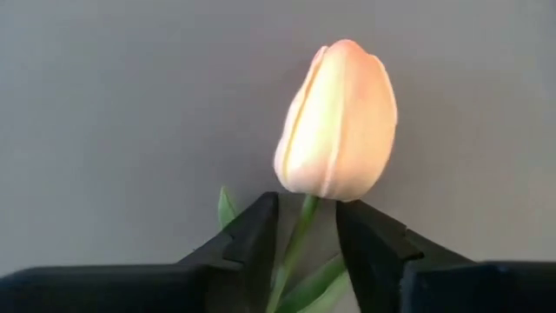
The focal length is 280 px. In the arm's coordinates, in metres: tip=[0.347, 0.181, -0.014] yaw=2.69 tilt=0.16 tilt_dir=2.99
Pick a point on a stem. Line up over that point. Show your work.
Stem: at (284, 269)
Where the gripper would land: (310, 204)
Offset right in the image ≈ -0.011 m
Offset up in the image ≈ -0.020 m
Image right, in the arm's axes = (cos(yaw), sin(yaw)) = (cos(2.69), sin(2.69)) = (-0.900, 0.436)
Image up, in the arm's axes = (-sin(yaw), cos(yaw)) = (-0.436, -0.900)
Move = offset right · image right + offset up · image up = -0.011 · (-0.900, 0.436) + (-0.020) · (-0.436, -0.900) = (0.019, 0.013) m
Goal = tip + move = (0.347, 0.181) + (0.019, 0.013) = (0.366, 0.194) m
Length of the move = √(0.019² + 0.013²) = 0.023 m
Lined up before the move (within 0.02 m)? 0.023 ≥ 0.02, so no
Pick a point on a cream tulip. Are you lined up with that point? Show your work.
Cream tulip: at (336, 140)
Where the gripper would land: (310, 204)
Offset right in the image ≈ 0.000 m
Offset up in the image ≈ 0.031 m
Image right, in the arm's axes = (cos(yaw), sin(yaw)) = (cos(2.69), sin(2.69)) = (-0.900, 0.436)
Image up, in the arm's axes = (-sin(yaw), cos(yaw)) = (-0.436, -0.900)
Move = offset right · image right + offset up · image up = 0.000 · (-0.900, 0.436) + 0.031 · (-0.436, -0.900) = (-0.014, -0.028) m
Goal = tip + move = (0.347, 0.181) + (-0.014, -0.028) = (0.333, 0.153) m
Length of the move = √((-0.014)² + (-0.028)²) = 0.031 m
Lined up (within 0.02 m)? 0.031 ≥ 0.02, so no
